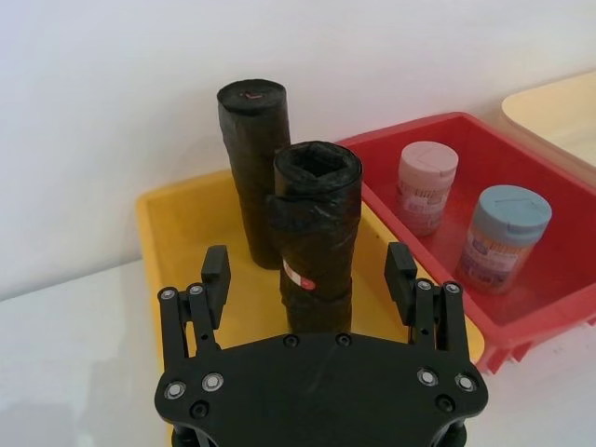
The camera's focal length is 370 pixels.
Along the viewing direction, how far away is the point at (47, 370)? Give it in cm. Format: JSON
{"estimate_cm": 28.2}

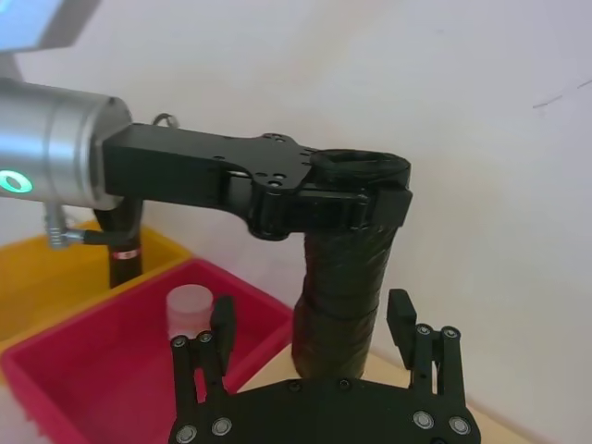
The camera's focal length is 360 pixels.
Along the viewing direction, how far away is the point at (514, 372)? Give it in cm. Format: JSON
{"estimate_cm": 31.9}

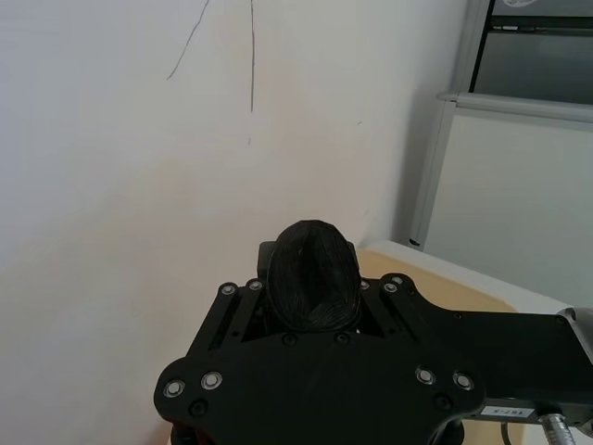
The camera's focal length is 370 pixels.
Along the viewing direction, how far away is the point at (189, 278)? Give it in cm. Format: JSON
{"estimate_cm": 30.6}

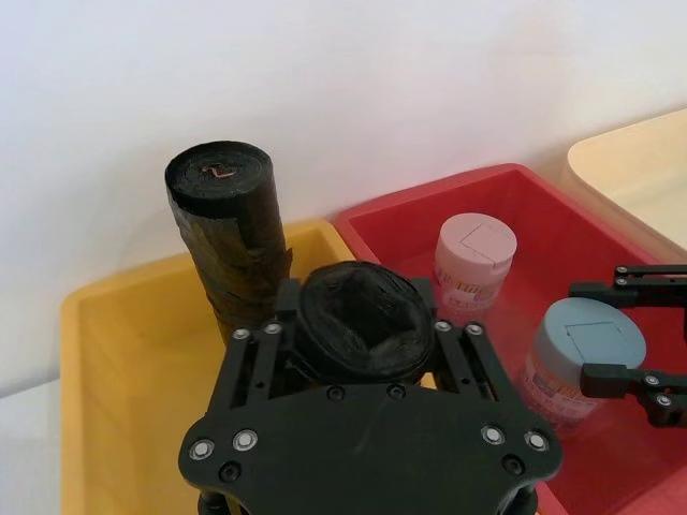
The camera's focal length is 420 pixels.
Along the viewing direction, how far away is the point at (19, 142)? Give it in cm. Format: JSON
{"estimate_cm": 21.1}

